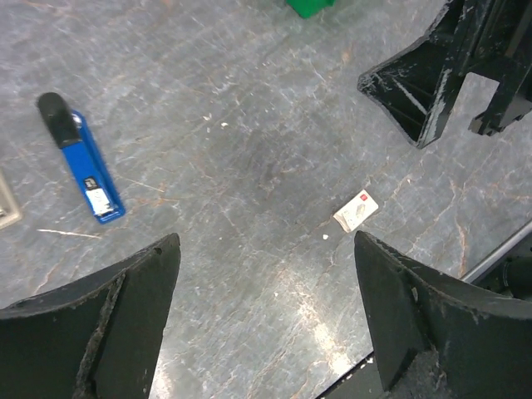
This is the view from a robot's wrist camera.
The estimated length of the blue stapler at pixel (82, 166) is 15.3 centimetres.
